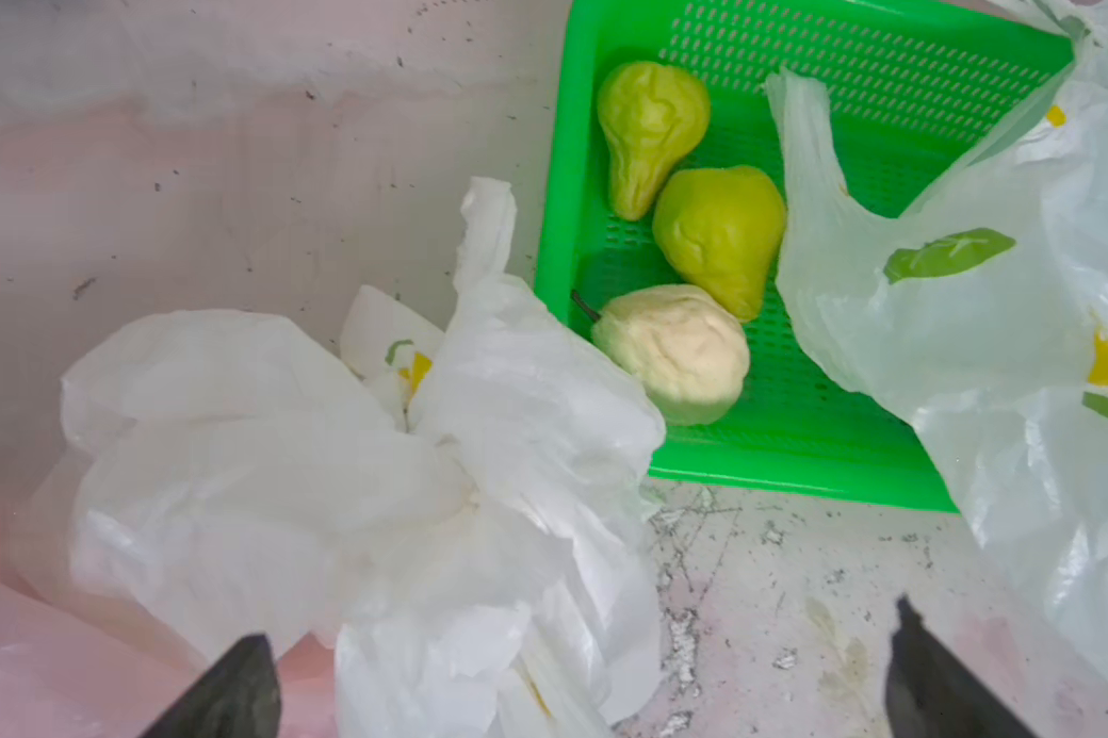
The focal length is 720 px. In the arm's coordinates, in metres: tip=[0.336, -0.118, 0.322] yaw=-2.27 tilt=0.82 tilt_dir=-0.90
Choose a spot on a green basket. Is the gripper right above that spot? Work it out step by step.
Green basket: at (928, 69)
Spot straight below the gripper: (461, 564)
Gap right in the image ≈ 0.267 m
Gap up in the image ≈ 0.265 m
Image right, in the arm's axes = (cos(yaw), sin(yaw)) = (cos(-2.27), sin(-2.27)) = (-0.644, -0.765)
Image up, in the arm's axes = (-sin(yaw), cos(yaw)) = (0.765, -0.644)
Move = gap right × image right + gap up × image up = 0.267 × (-0.644, -0.765) + 0.265 × (0.765, -0.644) = (0.031, -0.375) m
New position = tip + move = (0.336, -0.118) + (0.031, -0.375) = (0.367, -0.493) m
Length of the move = √(0.031² + (-0.375)²) = 0.376 m
Lined up (within 0.02 m)? 0.376 ≥ 0.02, so no
